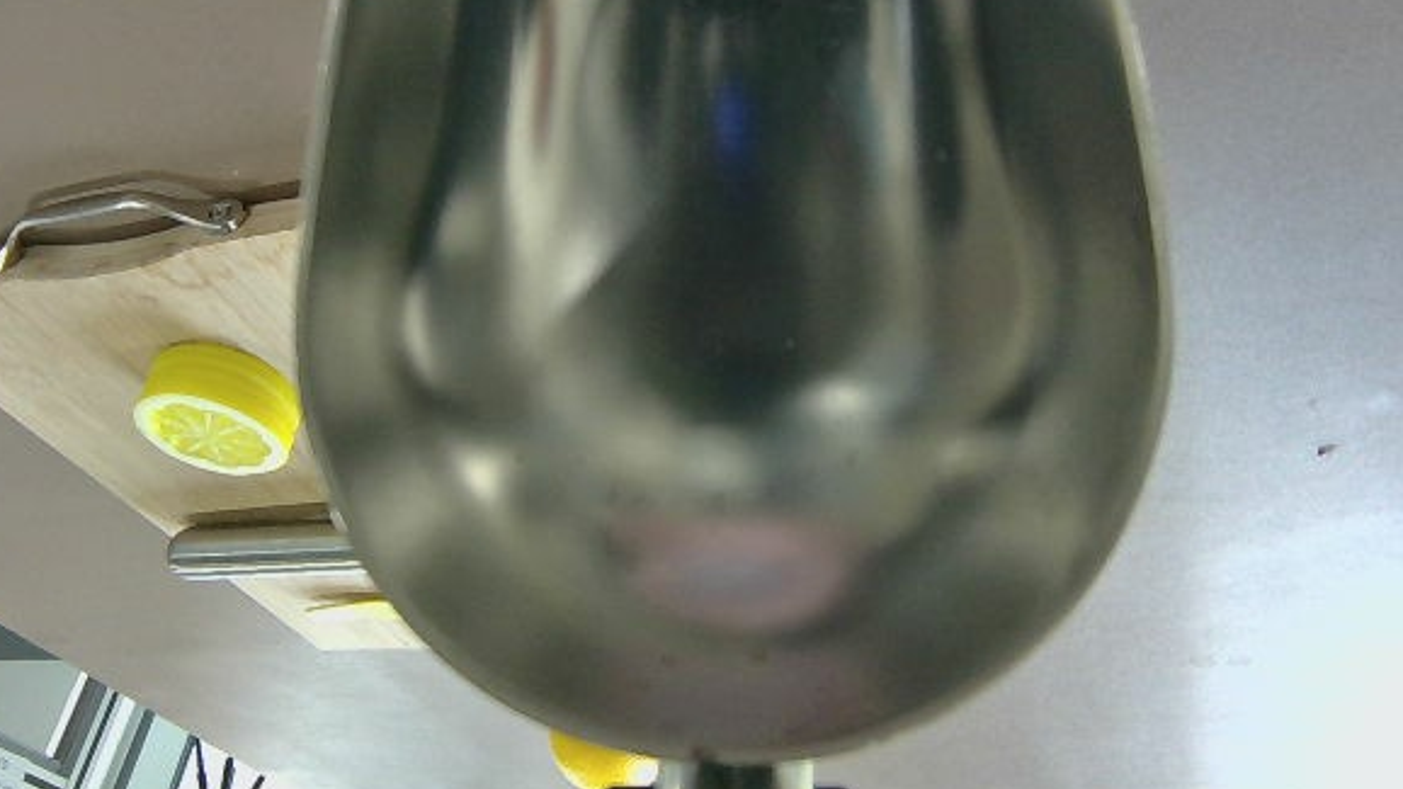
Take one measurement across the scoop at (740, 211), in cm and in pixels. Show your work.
True span ≈ 10.1 cm
Endpoints: (314, 211), (1151, 211)
Span in the image = 1151 − 314 = 837 px
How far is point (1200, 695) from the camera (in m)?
0.582
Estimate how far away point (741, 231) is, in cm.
12.1
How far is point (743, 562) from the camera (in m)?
0.117
